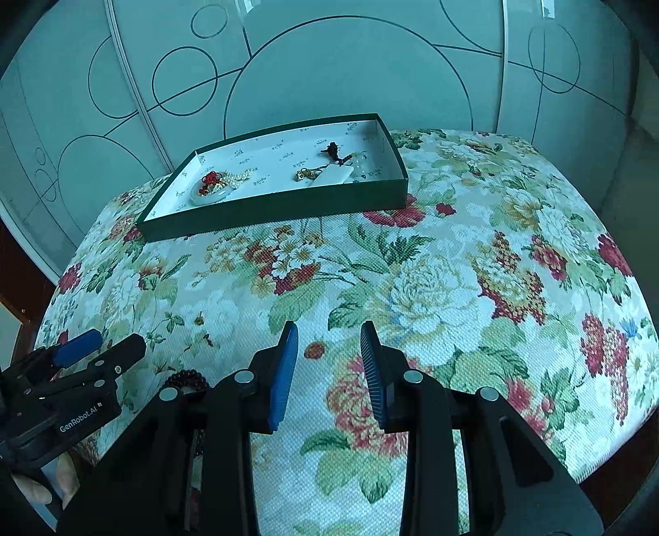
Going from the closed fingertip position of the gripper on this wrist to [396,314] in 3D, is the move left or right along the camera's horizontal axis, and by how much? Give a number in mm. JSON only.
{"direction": "right", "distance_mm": 47}

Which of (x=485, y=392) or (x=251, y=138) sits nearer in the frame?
(x=485, y=392)

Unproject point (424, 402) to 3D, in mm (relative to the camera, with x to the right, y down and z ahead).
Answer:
(28, 41, 64)

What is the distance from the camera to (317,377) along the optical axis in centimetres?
15.5

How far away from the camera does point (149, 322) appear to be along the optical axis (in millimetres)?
201

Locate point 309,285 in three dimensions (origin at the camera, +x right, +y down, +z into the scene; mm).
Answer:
(-16, 15, 203)

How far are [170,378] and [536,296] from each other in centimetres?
30.1

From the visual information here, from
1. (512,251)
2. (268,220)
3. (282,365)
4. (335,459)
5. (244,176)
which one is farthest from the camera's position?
(244,176)

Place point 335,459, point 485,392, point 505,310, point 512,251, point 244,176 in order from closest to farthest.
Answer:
point 485,392 → point 335,459 → point 505,310 → point 512,251 → point 244,176

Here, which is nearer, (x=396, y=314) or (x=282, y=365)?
(x=282, y=365)

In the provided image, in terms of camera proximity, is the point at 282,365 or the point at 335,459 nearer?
the point at 282,365

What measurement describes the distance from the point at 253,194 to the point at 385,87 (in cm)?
30.0

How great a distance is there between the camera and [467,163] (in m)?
0.287

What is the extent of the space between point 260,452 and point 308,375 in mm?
63

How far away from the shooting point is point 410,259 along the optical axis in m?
0.204

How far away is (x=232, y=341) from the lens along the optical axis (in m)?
0.179

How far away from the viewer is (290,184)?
30.1cm

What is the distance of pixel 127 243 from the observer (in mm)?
299

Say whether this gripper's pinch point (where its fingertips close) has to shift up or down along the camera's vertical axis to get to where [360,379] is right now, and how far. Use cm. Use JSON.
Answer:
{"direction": "down", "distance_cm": 3.6}

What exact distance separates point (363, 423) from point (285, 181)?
28.1cm

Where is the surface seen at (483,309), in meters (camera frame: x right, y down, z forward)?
(0.115, 0.033, 0.164)

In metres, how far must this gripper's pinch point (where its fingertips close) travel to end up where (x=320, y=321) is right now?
0.052

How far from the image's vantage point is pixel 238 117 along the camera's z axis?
1.316 feet

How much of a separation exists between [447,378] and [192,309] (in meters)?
0.212

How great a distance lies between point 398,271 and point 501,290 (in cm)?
8.9

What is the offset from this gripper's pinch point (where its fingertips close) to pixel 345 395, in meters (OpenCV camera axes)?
(0.009, 0.044, 0.015)

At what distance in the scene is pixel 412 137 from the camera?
35.3cm
